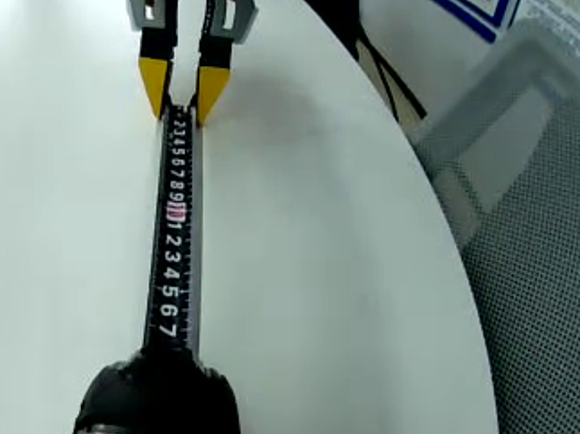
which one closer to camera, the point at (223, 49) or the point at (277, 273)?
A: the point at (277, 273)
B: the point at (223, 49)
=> A
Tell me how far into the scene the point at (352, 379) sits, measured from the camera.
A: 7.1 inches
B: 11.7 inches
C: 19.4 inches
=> A
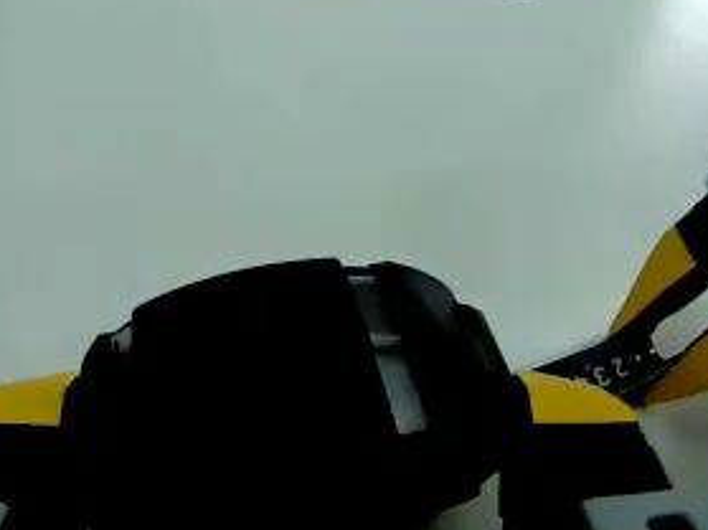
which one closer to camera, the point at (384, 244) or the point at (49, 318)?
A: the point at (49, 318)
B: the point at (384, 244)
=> A
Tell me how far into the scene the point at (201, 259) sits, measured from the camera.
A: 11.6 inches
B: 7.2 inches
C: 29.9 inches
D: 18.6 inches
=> B
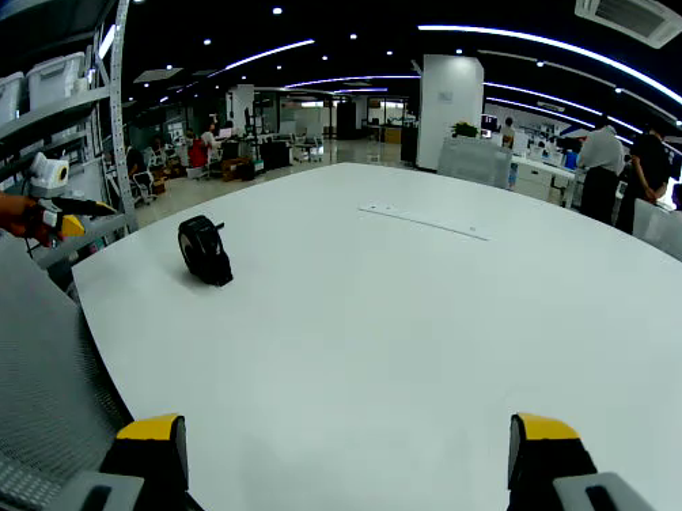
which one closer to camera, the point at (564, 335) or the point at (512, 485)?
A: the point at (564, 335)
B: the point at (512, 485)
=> B
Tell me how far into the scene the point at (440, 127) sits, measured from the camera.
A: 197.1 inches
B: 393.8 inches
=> A
